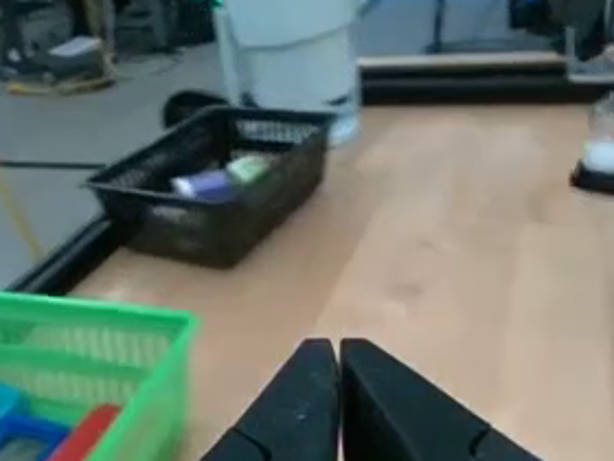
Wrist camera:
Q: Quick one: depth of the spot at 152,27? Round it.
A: approximately 4.39 metres
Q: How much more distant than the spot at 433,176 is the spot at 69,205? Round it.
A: approximately 2.03 metres
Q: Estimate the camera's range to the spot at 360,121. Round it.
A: approximately 0.65 metres
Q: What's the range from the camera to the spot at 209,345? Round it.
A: approximately 0.36 metres
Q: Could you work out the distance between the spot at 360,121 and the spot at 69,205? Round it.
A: approximately 2.11 metres
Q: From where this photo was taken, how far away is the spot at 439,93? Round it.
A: approximately 0.66 metres
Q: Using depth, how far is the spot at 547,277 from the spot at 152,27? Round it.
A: approximately 4.34 metres
